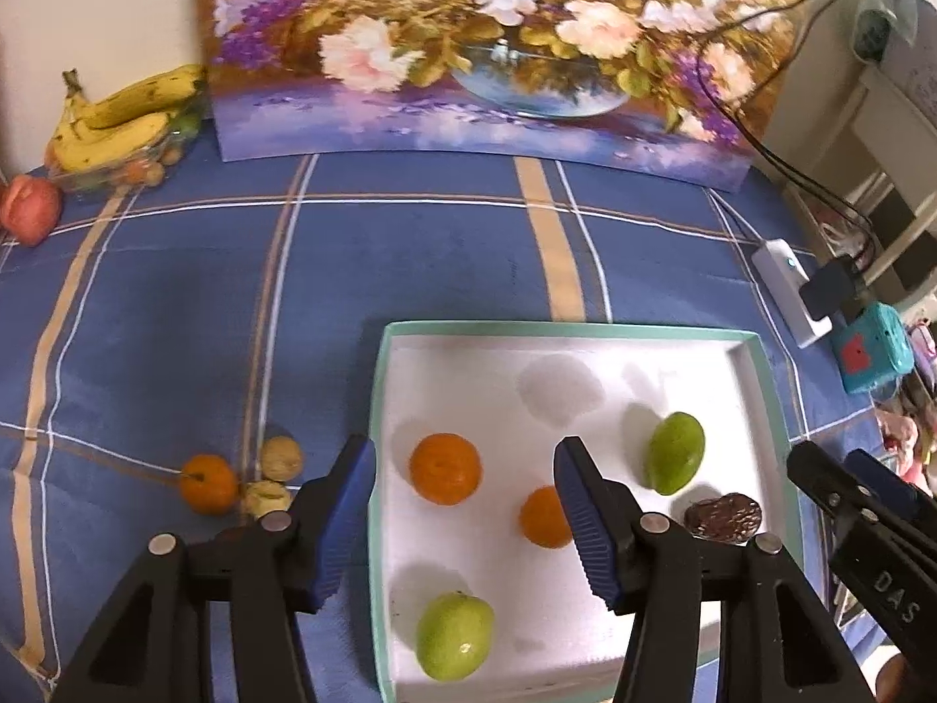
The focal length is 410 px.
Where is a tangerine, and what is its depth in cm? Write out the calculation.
Position in the image: (445, 463)
Opposite edges: (409, 469), (482, 469)
Span in the image = 482 − 409 = 73 px
Real span ≈ 3.7 cm
Depth = focal length × real span / span in the image = 410 × 3.7 / 73 = 20.8 cm
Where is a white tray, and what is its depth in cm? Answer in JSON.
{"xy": [445, 376], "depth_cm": 25.1}
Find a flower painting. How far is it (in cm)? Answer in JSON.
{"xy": [488, 11], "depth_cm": 25.3}
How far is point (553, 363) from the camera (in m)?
0.26
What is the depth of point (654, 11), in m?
0.24
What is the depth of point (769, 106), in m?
0.30
